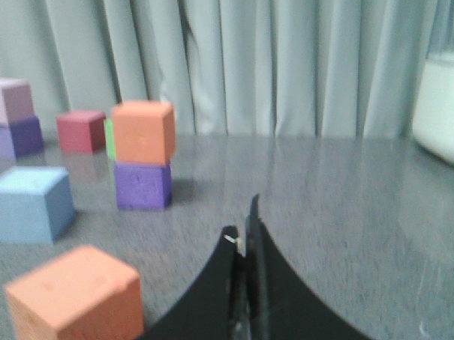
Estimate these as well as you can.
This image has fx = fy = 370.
If you faced the camera, which of your ears, left or right, would be farther from the large orange cube at (144,124)?
[A] right
[B] left
Answer: B
Would the blue block at (37,212) have to move rightward in the picture to reach its centre?
[A] no
[B] yes
Answer: B
Pushed sideways the short way to the frame's border, which border does the large orange cube at (144,124) hit, left or right?
[A] left
[B] right
Answer: A
